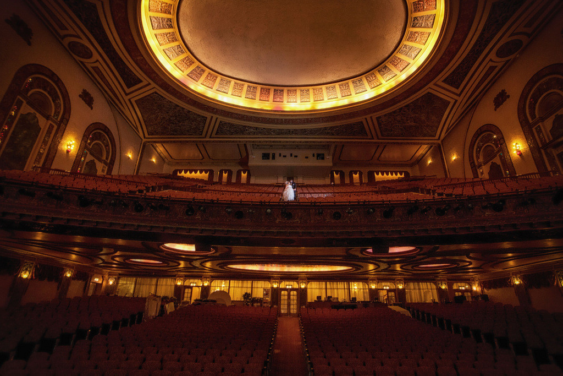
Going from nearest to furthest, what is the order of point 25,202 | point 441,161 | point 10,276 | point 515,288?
point 25,202 → point 10,276 → point 515,288 → point 441,161

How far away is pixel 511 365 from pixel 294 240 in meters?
5.59

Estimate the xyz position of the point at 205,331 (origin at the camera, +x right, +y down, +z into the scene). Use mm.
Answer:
(-1964, 3701, 7066)

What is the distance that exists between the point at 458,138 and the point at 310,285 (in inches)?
473

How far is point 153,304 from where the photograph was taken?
12.4 m

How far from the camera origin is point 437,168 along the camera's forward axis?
56.9 ft

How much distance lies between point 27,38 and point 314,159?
14404 millimetres

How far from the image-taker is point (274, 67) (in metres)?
14.7

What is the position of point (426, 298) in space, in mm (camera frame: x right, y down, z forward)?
(9105, 6885, 17156)

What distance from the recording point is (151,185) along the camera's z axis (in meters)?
11.6

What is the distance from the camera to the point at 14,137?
9.06m

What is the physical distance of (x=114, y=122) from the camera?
1444 cm

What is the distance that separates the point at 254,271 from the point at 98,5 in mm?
13400

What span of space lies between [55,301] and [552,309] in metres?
19.6

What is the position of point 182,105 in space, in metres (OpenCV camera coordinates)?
(-5.36, -4.46, 14.80)

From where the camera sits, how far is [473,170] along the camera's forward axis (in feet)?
46.0

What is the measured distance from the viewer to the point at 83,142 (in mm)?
12227

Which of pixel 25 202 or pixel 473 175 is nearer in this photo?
pixel 25 202

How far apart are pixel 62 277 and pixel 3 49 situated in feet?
34.3

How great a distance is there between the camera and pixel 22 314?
7.70 m

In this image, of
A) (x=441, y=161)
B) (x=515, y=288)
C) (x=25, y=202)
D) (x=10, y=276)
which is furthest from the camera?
(x=441, y=161)

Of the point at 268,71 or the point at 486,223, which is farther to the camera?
the point at 268,71

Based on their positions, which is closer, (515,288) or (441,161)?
(515,288)
